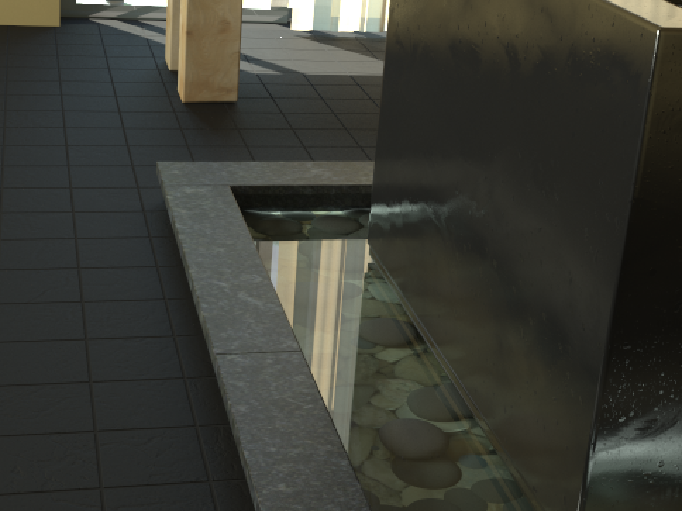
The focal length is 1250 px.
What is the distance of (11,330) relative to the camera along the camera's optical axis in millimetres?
2218

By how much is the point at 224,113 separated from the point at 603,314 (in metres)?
2.16

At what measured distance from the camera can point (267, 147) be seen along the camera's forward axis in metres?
3.30

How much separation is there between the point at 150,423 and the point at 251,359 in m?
0.19

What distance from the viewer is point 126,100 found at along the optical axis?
3.59 metres

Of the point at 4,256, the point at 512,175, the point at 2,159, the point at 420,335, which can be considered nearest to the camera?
the point at 512,175

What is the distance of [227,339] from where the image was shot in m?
2.07

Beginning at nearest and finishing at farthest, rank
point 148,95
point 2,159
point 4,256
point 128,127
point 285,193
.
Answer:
point 4,256 < point 285,193 < point 2,159 < point 128,127 < point 148,95

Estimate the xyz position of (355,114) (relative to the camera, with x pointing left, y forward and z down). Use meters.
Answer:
(-0.04, 3.64, -0.41)

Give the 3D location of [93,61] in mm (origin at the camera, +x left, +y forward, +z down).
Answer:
(792, 3972, -623)

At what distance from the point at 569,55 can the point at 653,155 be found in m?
0.23

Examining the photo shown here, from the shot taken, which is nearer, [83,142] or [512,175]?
[512,175]

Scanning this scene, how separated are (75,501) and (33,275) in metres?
0.78

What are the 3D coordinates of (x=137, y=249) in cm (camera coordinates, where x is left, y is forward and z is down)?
(42, 259, -1)

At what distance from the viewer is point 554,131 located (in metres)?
1.67

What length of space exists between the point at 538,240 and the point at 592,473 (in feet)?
1.07

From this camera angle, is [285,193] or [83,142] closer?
[285,193]

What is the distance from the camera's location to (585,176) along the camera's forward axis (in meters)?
1.59

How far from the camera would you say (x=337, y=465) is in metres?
1.75

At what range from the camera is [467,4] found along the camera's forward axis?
6.53 ft

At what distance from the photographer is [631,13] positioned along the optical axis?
4.78 feet

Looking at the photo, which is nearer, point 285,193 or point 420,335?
point 420,335

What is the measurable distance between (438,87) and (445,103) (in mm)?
45
